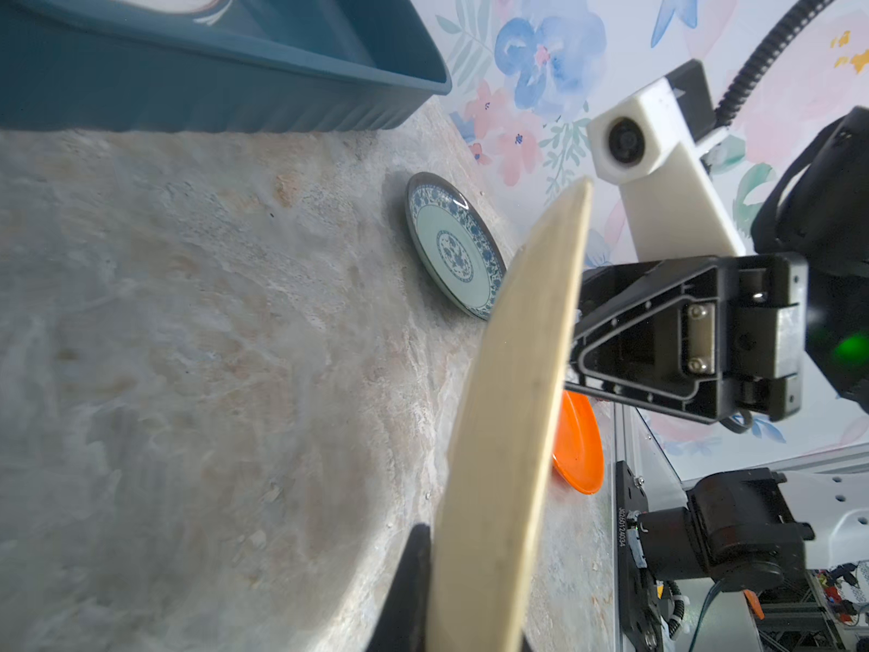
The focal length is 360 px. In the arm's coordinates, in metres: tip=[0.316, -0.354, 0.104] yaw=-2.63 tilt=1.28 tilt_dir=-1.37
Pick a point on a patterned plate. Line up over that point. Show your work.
Patterned plate: at (455, 245)
Where the gripper would land: (285, 576)
Gap right in the picture ≈ 0.093 m
Gap up in the picture ≈ 0.269 m
Picture right, in the arm's axes = (cos(yaw), sin(yaw)) = (cos(-2.63), sin(-2.63)) = (-0.872, -0.490)
Picture up, in the arm's axes = (-sin(yaw), cos(yaw)) = (0.490, -0.872)
Move = gap right × picture right + gap up × picture up = 0.093 × (-0.872, -0.490) + 0.269 × (0.490, -0.872) = (0.051, -0.280) m
Goal = tip + move = (0.316, -0.354) + (0.051, -0.280) = (0.367, -0.634) m
Distance to move = √(0.051² + (-0.280)²) = 0.285 m
Already lined up (within 0.02 m)? 0.285 ≥ 0.02, so no
